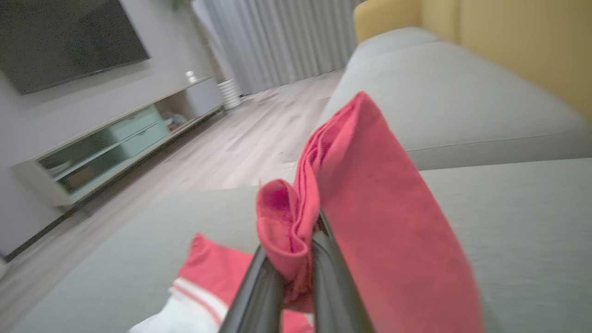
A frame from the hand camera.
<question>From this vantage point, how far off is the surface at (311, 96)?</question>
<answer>2404 mm.</answer>
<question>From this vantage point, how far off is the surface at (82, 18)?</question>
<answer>1742 mm.</answer>
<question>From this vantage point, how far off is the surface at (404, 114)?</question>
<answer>509 mm.</answer>
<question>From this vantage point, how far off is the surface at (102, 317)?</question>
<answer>268 mm.</answer>
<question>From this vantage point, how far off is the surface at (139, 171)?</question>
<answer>2096 mm.</answer>
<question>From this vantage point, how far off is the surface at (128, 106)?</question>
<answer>2145 mm.</answer>
